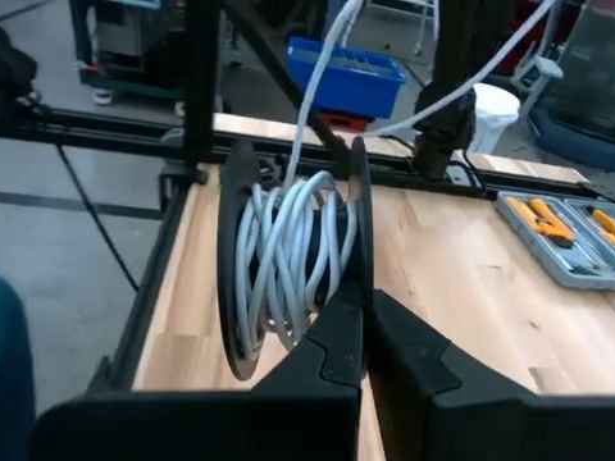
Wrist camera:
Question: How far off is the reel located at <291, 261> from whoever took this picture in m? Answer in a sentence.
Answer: The distance from the camera to the reel located at <291, 261> comes out to 0.114 m.

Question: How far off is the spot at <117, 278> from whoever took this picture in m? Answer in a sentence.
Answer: The distance from the camera to the spot at <117, 278> comes out to 1.369 m.

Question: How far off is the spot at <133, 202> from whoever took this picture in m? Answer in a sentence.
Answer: The distance from the camera to the spot at <133, 202> comes out to 1.688 m.

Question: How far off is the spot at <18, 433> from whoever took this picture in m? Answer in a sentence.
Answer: The distance from the camera to the spot at <18, 433> comes out to 0.516 m.

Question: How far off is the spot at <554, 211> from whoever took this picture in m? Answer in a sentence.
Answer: The distance from the camera to the spot at <554, 211> comes out to 0.635 m.

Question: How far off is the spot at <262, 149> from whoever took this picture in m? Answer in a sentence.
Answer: The distance from the camera to the spot at <262, 149> comes out to 0.637 m.

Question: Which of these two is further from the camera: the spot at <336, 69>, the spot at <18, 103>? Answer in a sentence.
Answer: Between the spot at <336, 69> and the spot at <18, 103>, the object deeper in the scene is the spot at <336, 69>.

